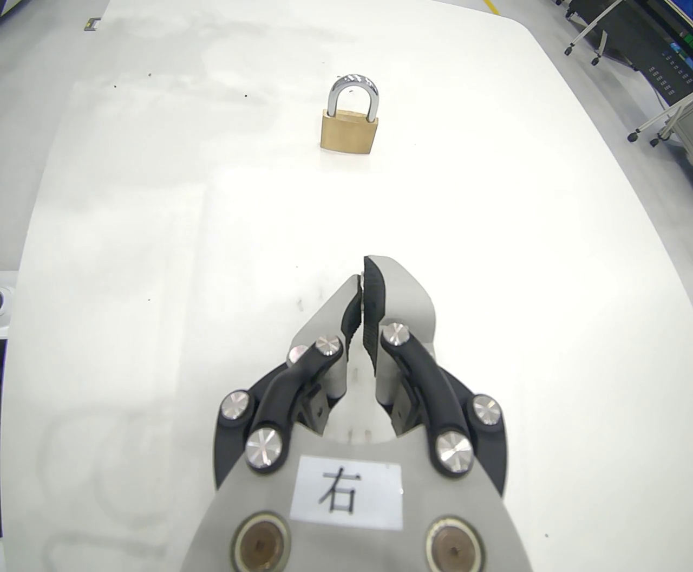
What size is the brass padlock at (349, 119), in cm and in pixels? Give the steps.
Actual size ≈ 6.0 cm
Edges: (347, 152), (353, 74)
Size in the image = √((353 − 347)² + (152 − 74)²) = 78 px
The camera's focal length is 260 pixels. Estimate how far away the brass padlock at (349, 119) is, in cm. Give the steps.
Distance = focal length × actual size / size in the image = 260 × 6.0 / 78 = 20.0 cm
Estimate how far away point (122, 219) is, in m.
0.173
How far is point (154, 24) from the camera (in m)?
0.256
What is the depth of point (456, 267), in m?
0.204
